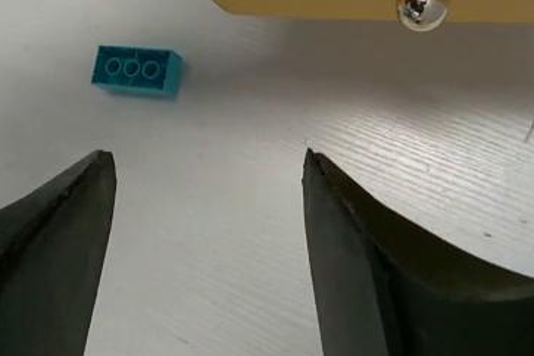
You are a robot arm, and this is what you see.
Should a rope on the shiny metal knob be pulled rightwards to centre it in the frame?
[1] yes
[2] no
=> [2]
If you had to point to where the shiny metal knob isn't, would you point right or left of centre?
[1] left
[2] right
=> [1]
